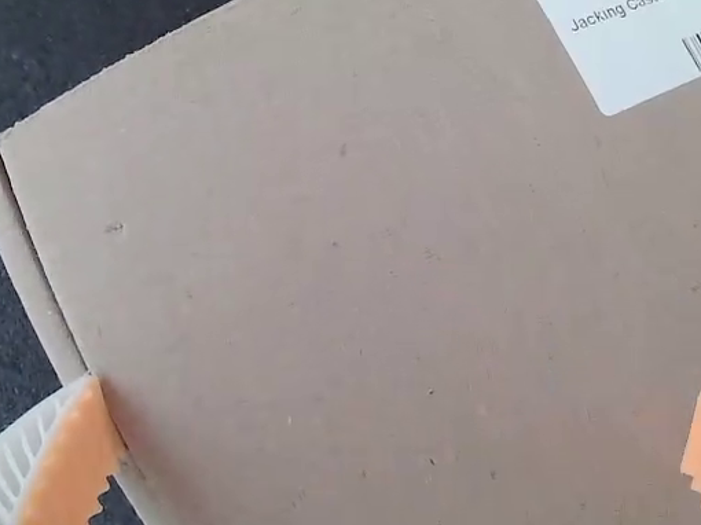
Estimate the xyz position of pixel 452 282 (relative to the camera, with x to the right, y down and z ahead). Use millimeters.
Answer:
(15, 3, 113)

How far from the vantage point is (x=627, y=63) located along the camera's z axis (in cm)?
12.3

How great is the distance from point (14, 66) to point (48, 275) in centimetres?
12.1

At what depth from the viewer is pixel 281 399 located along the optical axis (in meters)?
0.111

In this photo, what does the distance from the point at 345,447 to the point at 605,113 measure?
6.9cm

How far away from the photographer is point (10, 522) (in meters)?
0.088

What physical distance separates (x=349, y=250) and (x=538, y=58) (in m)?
0.046

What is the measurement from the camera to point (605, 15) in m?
0.124

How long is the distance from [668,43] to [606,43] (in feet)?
0.045

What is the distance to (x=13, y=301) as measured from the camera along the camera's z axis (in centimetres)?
19.7

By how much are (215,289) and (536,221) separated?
0.050 metres

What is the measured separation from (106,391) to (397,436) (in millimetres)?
46

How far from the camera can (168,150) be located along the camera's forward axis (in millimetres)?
111

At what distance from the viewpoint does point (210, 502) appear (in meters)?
0.112

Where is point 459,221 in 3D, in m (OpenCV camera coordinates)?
(0.016, -0.006, 0.114)

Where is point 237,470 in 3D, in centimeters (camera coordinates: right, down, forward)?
(-1.8, 3.2, 11.1)

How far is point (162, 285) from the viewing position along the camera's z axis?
4.35 inches

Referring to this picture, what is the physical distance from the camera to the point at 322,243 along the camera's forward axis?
112 millimetres
